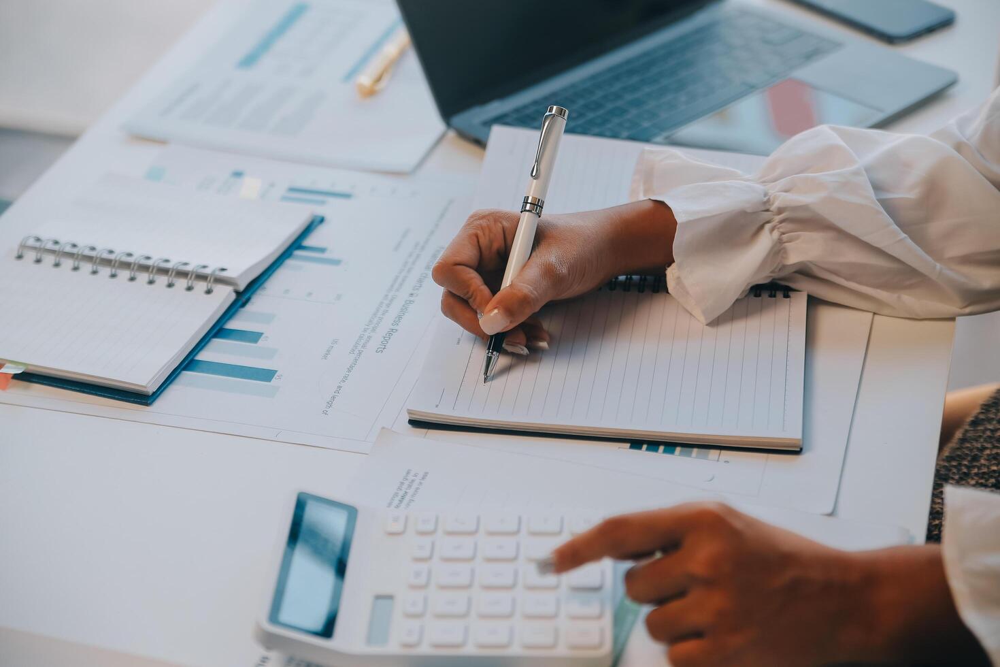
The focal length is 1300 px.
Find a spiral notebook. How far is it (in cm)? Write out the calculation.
Location: (636, 370)
Opposite edges: (417, 385), (804, 364)
Span in pixels = sqrt((804 - 417)**2 + (385 - 364)**2) = 388 px
True span ~ 18.0 cm
Distance from the camera = focal length * true span / span in pixels = 1300 * 18.0 / 388 = 60.3 cm
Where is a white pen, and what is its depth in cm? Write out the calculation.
Location: (529, 216)
Opposite edges: (483, 382), (559, 108)
Span in pixels = sqrt((559 - 483)**2 + (382 - 108)**2) = 284 px
True span ~ 13.7 cm
Distance from the camera = focal length * true span / span in pixels = 1300 * 13.7 / 284 = 62.7 cm
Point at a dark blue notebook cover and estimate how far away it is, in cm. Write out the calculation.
Location: (194, 350)
Opposite edges: (47, 386), (320, 221)
Span in pixels = sqrt((320 - 47)**2 + (386 - 221)**2) = 319 px
True span ~ 15.9 cm
Distance from the camera = focal length * true span / span in pixels = 1300 * 15.9 / 319 = 64.8 cm
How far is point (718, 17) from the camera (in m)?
0.89
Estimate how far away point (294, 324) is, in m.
0.67
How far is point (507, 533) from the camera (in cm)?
53.2
